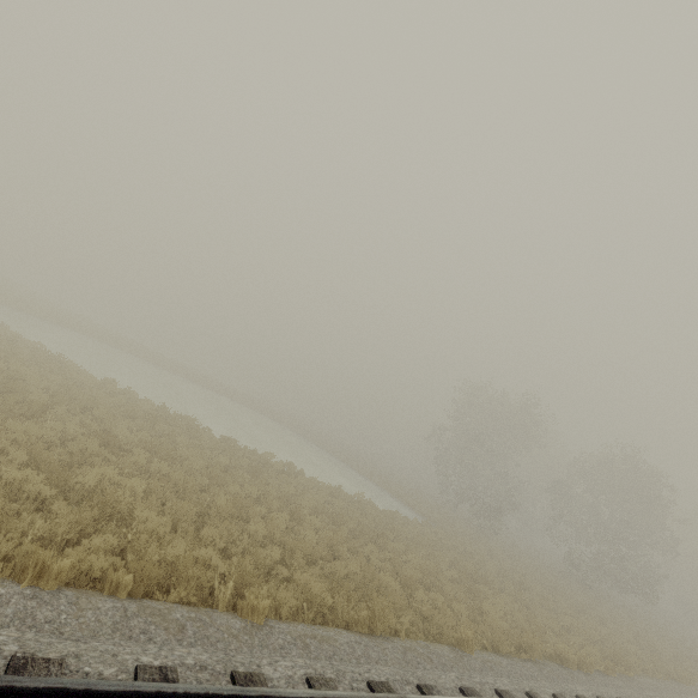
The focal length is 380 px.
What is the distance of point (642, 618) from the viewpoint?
29.6 meters

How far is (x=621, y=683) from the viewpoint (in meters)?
11.4

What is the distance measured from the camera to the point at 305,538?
429 inches

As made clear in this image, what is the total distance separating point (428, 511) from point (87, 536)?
28.3 meters

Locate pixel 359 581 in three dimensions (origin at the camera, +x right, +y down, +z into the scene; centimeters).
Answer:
(28, 601, 961)

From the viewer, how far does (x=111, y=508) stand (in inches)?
293

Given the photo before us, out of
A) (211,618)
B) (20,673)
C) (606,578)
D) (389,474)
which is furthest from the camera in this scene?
(389,474)

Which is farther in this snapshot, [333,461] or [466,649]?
[333,461]

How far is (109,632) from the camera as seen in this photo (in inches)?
167

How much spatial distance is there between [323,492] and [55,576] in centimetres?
1339

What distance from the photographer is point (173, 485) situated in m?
9.94

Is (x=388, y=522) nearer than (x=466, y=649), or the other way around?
(x=466, y=649)

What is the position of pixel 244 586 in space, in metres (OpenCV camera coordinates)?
(-1.90, 4.38, 6.85)

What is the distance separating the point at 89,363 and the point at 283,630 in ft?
81.8

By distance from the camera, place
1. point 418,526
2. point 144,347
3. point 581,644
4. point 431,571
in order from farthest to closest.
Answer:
point 144,347 → point 418,526 → point 581,644 → point 431,571

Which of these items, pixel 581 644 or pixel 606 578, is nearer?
pixel 581 644

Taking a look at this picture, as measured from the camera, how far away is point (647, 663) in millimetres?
15559

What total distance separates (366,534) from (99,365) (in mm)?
21807
